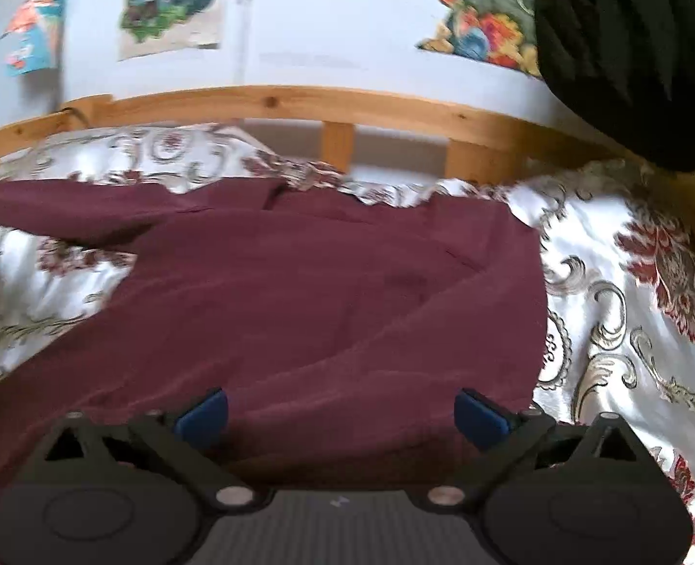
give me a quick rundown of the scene A maroon cloth is spread out in front of the gripper, over a shiny white fabric with red and grey ornate patterns. Behind it is a curved wooden rail and a pale wall with colorful pictures on it. Something dark hangs into view at the top right.
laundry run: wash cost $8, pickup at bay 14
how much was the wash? $8
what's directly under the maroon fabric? the white patterned fabric
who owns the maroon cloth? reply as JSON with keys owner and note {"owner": null, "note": "can't tell from the photo"}
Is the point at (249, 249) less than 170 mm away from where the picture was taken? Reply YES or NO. NO.
